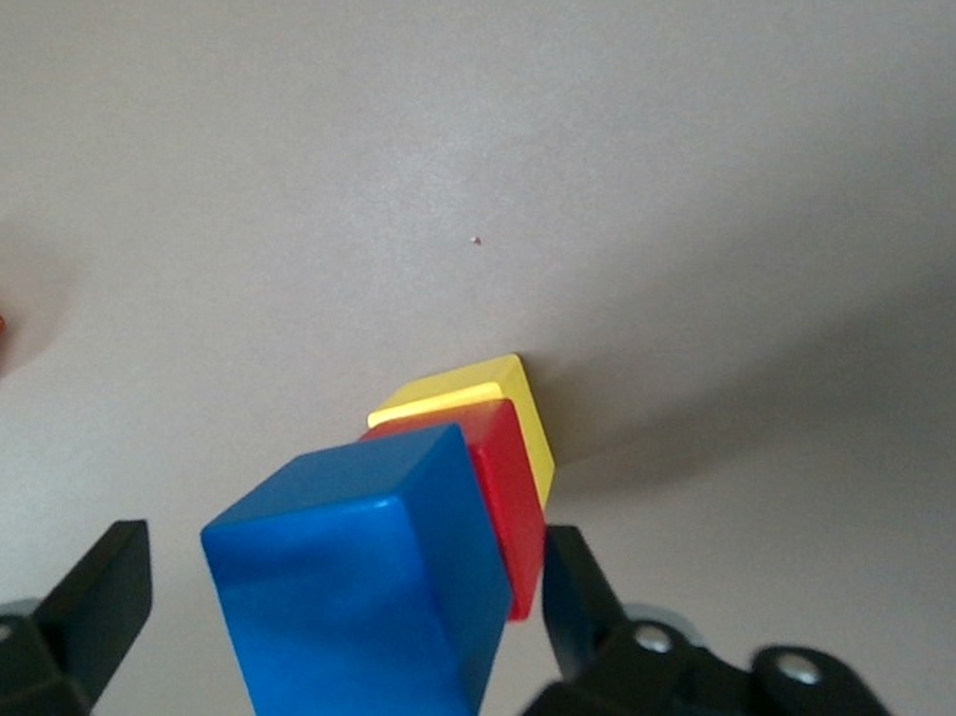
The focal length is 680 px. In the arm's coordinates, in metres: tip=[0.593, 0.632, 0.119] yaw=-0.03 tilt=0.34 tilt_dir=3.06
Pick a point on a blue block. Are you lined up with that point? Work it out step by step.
Blue block: at (356, 567)
Spot straight below the gripper: (353, 544)
Error right in the image ≈ 0.011 m
Error up in the image ≈ 0.008 m, ignoring height (the point only appears below the landing spot because of the viewpoint)
Image right, in the arm's axes = (cos(yaw), sin(yaw)) = (cos(-0.03), sin(-0.03)) = (1.000, -0.030)
Image up, in the arm's axes = (-sin(yaw), cos(yaw)) = (0.030, 1.000)
Move = error right × image right + error up × image up = 0.011 × (1.000, -0.030) + 0.008 × (0.030, 1.000) = (0.011, 0.008) m
New position = tip + move = (0.593, 0.632) + (0.011, 0.008) = (0.604, 0.640) m
Distance to move = √(0.011² + 0.008²) = 0.014 m
Lined up (within 0.02 m)? 0.014 < 0.02, so yes
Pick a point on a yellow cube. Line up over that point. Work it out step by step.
Yellow cube: at (490, 380)
Spot straight below the gripper: (353, 544)
Error right in the image ≈ 0.015 m
Error up in the image ≈ 0.023 m
Image right, in the arm's axes = (cos(yaw), sin(yaw)) = (cos(-0.03), sin(-0.03)) = (1.000, -0.030)
Image up, in the arm's axes = (-sin(yaw), cos(yaw)) = (0.030, 1.000)
Move = error right × image right + error up × image up = 0.015 × (1.000, -0.030) + 0.023 × (0.030, 1.000) = (0.016, 0.023) m
New position = tip + move = (0.593, 0.632) + (0.016, 0.023) = (0.609, 0.655) m
Distance to move = √(0.016² + 0.023²) = 0.028 m
Lined up to begin with (within 0.02 m)? 0.028 ≥ 0.02, so no
